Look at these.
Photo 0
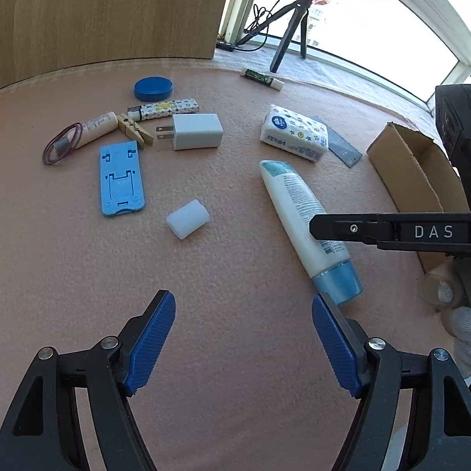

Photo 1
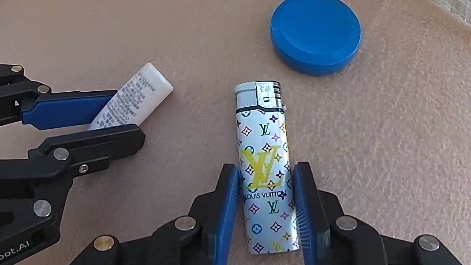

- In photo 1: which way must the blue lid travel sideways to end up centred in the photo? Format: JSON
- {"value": "left"}
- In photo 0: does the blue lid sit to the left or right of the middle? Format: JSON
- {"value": "left"}
